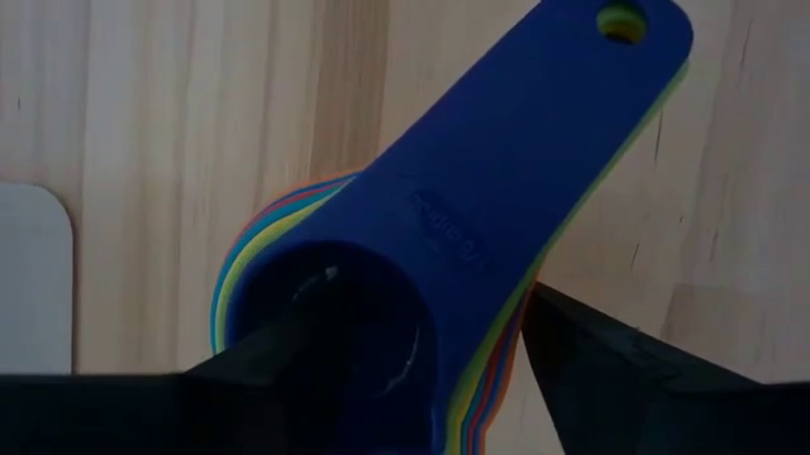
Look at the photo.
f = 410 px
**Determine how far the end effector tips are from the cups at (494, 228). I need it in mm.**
36mm

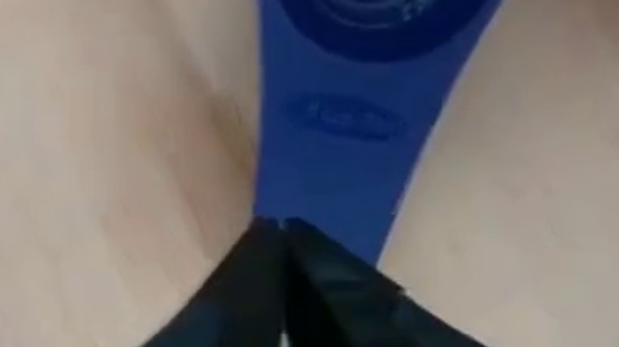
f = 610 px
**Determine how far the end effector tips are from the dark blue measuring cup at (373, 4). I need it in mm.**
57mm

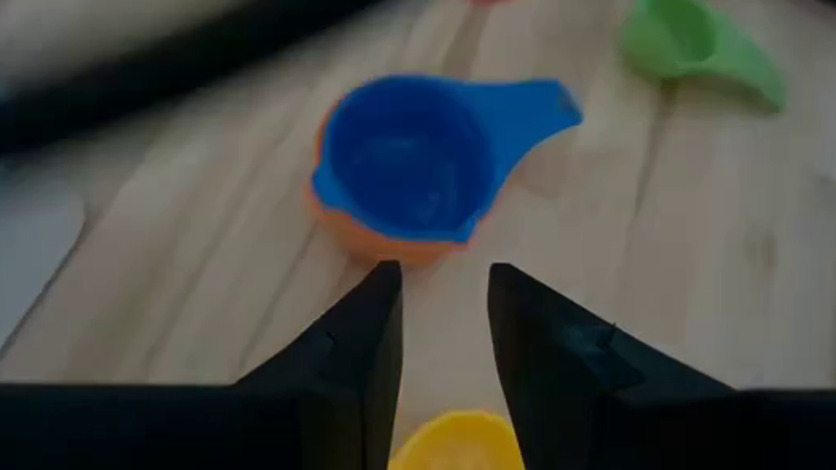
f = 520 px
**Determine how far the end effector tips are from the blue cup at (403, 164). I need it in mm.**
160mm

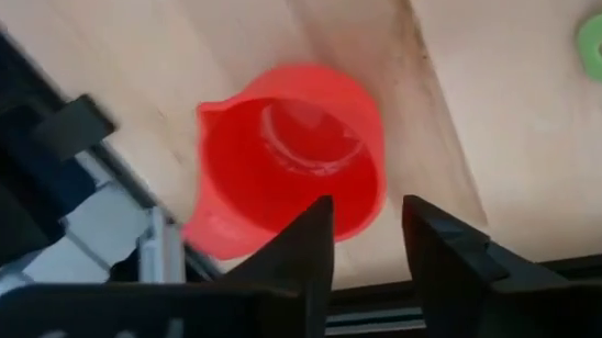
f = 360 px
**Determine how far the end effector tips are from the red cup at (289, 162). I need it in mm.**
82mm

